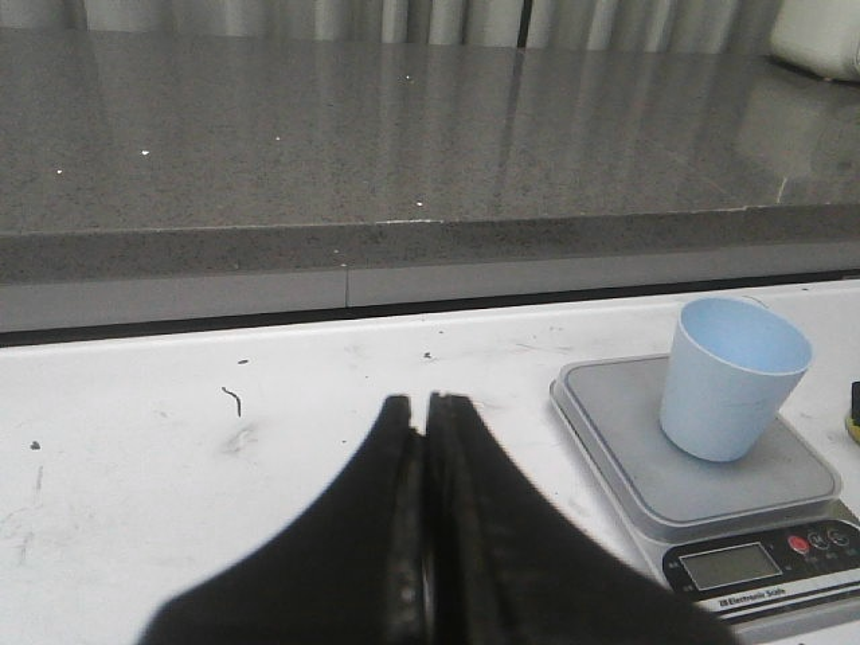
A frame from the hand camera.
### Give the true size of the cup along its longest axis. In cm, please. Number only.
10.2

